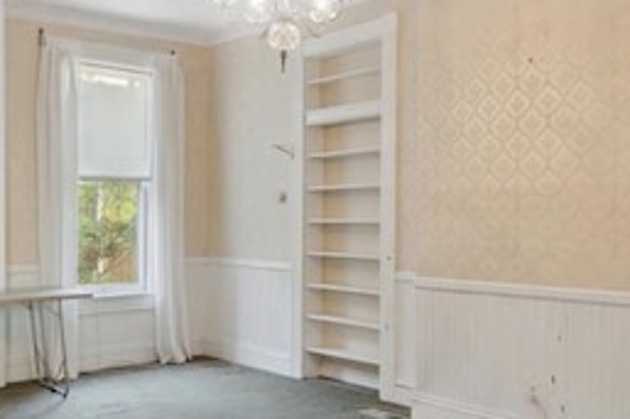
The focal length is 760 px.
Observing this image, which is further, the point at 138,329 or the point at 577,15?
the point at 138,329

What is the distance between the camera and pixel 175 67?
6.73m

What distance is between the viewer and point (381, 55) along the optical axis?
225 inches

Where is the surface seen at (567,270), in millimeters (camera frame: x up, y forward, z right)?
(-331, 4149, 1339)

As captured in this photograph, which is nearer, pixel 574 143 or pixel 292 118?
pixel 574 143

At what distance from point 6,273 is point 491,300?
3.66m

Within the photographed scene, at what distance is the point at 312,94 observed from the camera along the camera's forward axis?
621 centimetres

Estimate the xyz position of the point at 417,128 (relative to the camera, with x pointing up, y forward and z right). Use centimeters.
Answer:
(52, 503, 66)

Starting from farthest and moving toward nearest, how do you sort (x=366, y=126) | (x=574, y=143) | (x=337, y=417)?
1. (x=366, y=126)
2. (x=337, y=417)
3. (x=574, y=143)

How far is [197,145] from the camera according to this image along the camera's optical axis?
7069 mm

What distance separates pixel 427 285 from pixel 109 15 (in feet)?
11.6

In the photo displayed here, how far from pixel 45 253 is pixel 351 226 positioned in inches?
96.6

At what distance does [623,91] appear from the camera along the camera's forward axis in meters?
3.93

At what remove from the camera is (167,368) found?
6.37m

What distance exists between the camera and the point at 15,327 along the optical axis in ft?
19.3

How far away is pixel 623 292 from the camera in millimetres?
3916

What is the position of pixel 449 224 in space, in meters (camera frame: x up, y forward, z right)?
(-0.09, 4.74, 0.82)

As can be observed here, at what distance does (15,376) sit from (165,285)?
1432mm

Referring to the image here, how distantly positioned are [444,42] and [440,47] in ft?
0.15

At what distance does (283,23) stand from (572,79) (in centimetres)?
190

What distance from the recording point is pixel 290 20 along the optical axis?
2.98 m

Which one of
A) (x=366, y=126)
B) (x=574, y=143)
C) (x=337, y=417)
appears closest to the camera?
(x=574, y=143)

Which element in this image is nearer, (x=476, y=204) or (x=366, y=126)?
(x=476, y=204)
